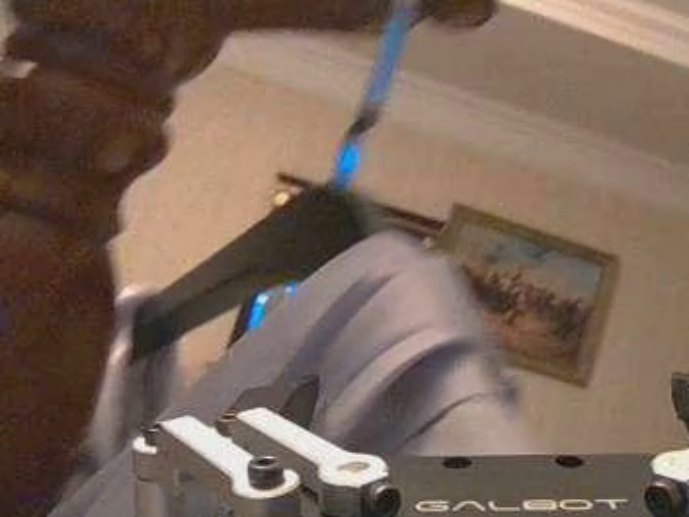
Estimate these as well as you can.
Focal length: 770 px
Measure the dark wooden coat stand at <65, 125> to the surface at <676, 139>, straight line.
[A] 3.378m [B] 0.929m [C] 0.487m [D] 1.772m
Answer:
[A]
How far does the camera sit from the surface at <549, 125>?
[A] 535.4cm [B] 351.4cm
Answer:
[B]
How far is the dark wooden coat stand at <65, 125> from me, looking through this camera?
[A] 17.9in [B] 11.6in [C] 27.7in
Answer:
[B]
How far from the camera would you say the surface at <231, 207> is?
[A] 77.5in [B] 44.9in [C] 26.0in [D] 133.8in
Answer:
[D]
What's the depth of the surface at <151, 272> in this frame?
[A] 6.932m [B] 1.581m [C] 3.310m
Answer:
[C]
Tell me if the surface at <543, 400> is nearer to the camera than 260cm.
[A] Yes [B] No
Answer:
[B]
